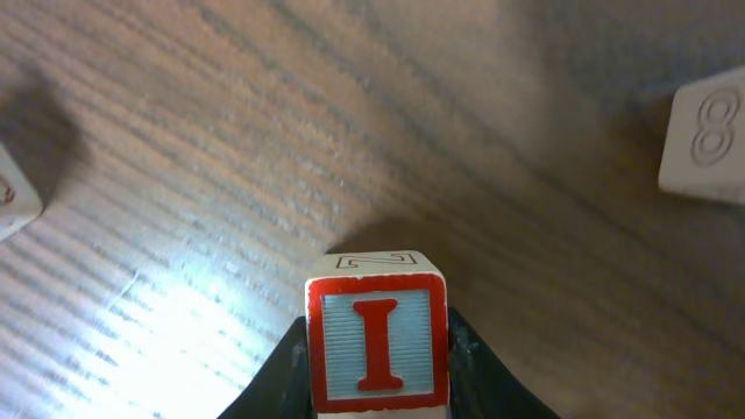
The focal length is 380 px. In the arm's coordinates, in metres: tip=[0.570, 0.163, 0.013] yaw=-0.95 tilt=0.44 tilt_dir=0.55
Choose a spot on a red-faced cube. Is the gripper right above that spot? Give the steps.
Red-faced cube: at (376, 304)
Spot straight below the gripper: (368, 346)
Offset right in the image: about 0.001 m
Offset up in the image: about 0.015 m
Image right, in the arm's axes = (cos(yaw), sin(yaw)) = (cos(-0.95), sin(-0.95)) = (0.582, -0.813)
Image up, in the arm's axes = (-sin(yaw), cos(yaw)) = (0.813, 0.582)
Move = offset right * image right + offset up * image up = 0.001 * (0.582, -0.813) + 0.015 * (0.813, 0.582) = (0.013, 0.008) m
Target = tip + move = (0.570, 0.163) + (0.013, 0.008) = (0.583, 0.171) m
Length of the move = sqrt(0.013^2 + 0.008^2) = 0.015 m
Lined up (within 0.02 m)? 0.015 < 0.02, so yes
